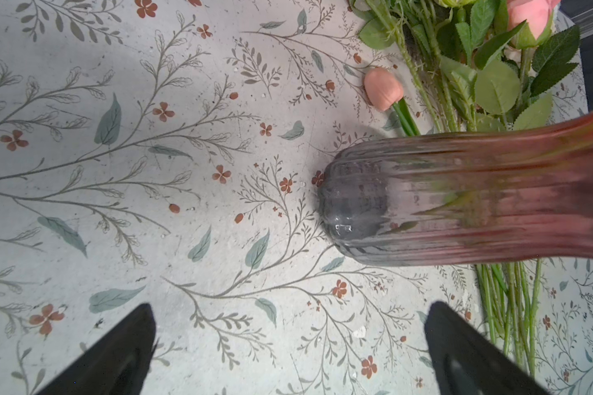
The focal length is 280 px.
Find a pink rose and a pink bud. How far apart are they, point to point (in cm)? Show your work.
Pink rose: at (532, 0), depth ≈ 28.5 cm
Pink bud: at (381, 85), depth ≈ 27.9 cm
Gap in the image plane ≈ 17.9 cm
Depth gap = 28.5 - 27.9 = 0.6 cm
Total distance = √(gap in the image plane² + depth gap²) = √(17.9² + 0.6²) = 17.9 cm
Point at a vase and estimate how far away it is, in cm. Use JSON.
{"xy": [573, 188], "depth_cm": 11.3}
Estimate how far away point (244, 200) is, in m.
0.229
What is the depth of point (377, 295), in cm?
27.4
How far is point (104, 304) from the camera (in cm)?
17.8
